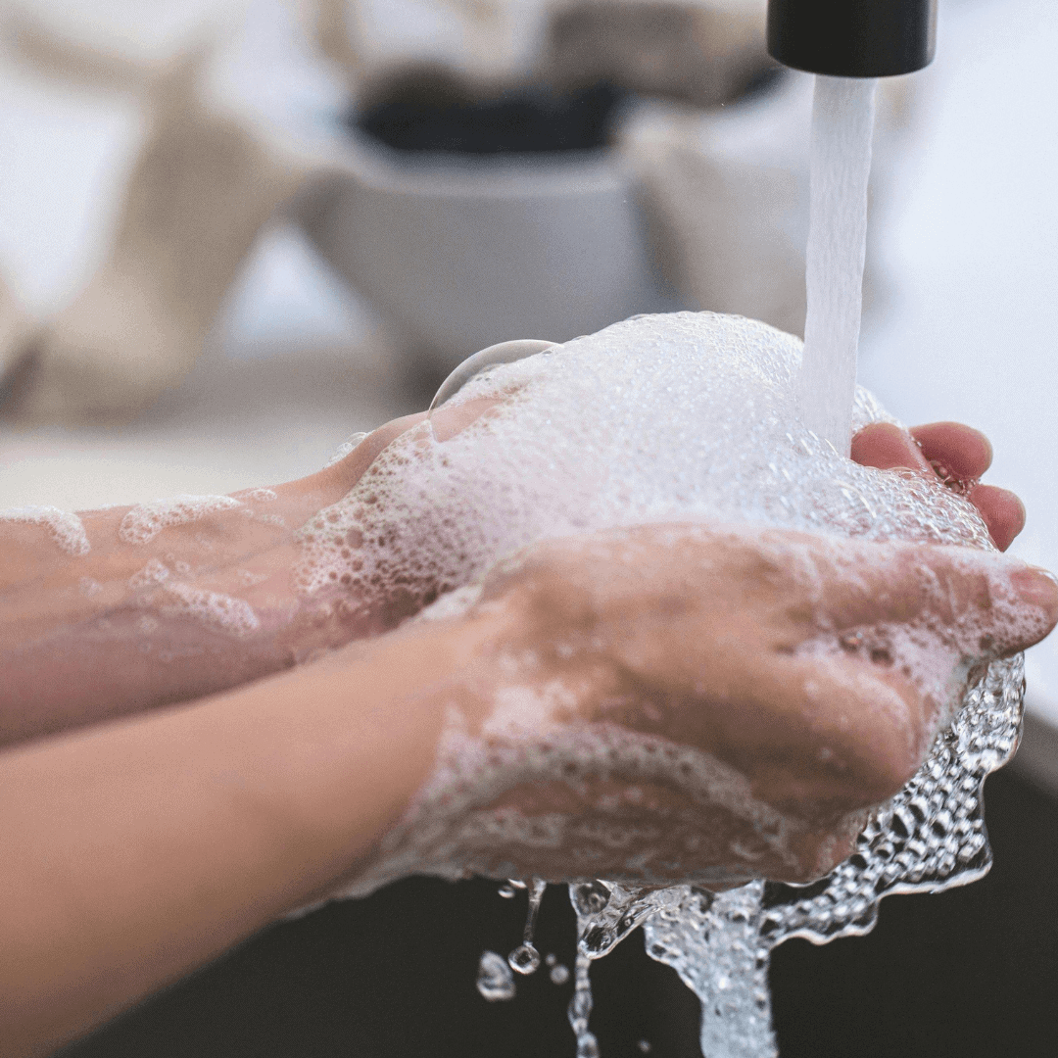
Operator: So how long's the white bowl?
Robot: 0.135 m
Operator: Estimate depth: the white bowl.
Robot: 0.842 m
